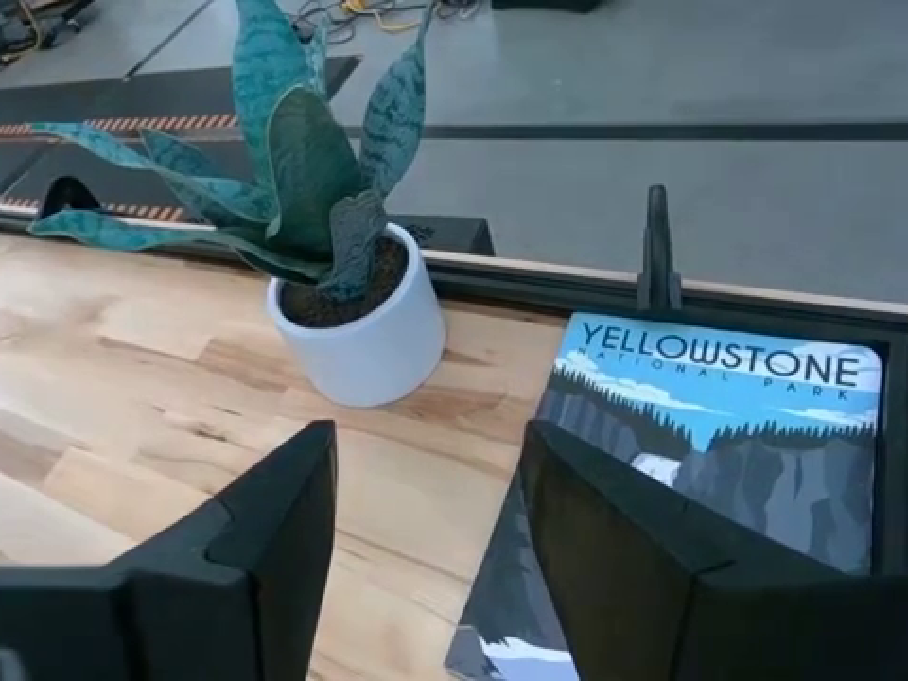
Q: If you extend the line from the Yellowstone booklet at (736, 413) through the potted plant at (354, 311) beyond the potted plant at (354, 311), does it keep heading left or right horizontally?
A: Left
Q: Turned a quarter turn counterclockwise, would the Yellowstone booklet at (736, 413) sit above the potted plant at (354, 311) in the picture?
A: Yes
